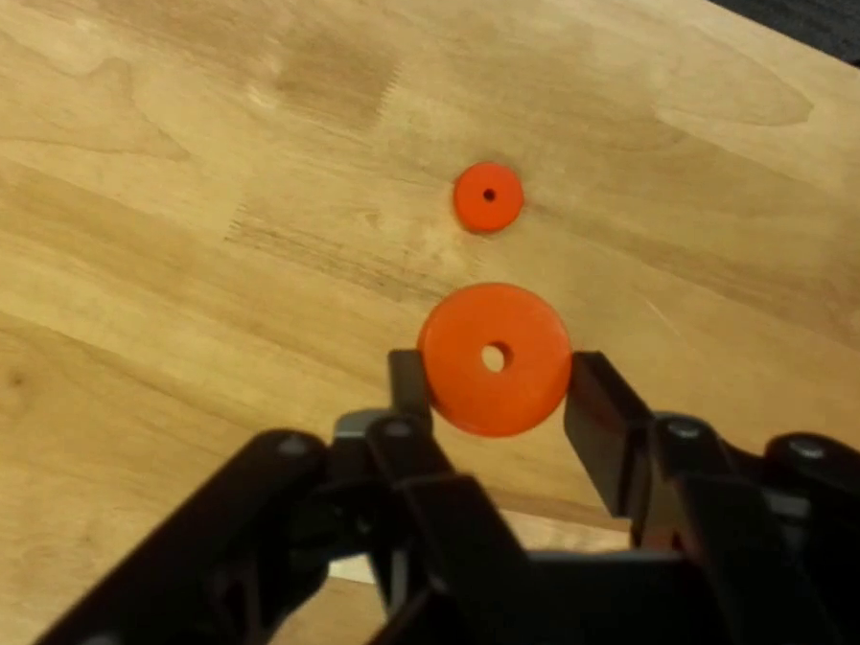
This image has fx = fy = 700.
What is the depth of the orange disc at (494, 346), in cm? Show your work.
Real span ≈ 3.5 cm
Edge pixels: (478, 285), (517, 433)
Span in pixels = √((517 - 478)² + (433 - 285)²) = 153 px
Depth = focal length × real span / span in pixels = 700 × 3.5 / 153 = 16.0 cm
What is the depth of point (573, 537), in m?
0.399
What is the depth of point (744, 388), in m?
0.403
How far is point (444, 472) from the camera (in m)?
0.110
